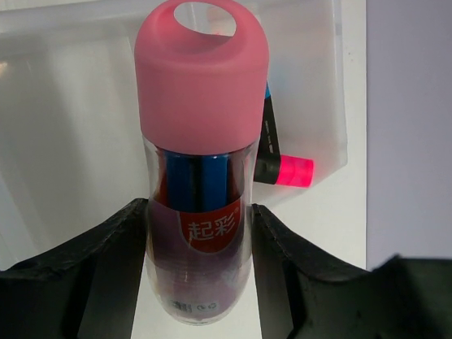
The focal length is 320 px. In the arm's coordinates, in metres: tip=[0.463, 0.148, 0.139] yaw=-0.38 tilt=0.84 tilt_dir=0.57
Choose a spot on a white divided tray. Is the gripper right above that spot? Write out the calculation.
White divided tray: at (48, 158)
Going straight down, the gripper lands at: (121, 165)
Offset right in the image ≈ -0.050 m
Offset up in the image ≈ 0.010 m
Image right, in the arm's axes = (cos(yaw), sin(yaw)) = (cos(-0.38), sin(-0.38)) = (0.929, -0.371)
Image up, in the arm's axes = (-sin(yaw), cos(yaw)) = (0.371, 0.929)
Move = offset right × image right + offset up × image up = -0.050 × (0.929, -0.371) + 0.010 × (0.371, 0.929) = (-0.043, 0.028) m
New position = tip + move = (0.463, 0.148) + (-0.043, 0.028) = (0.420, 0.176) m
Distance to move = √((-0.043)² + 0.028²) = 0.051 m
Lined up (within 0.02 m)? 0.051 ≥ 0.02, so no
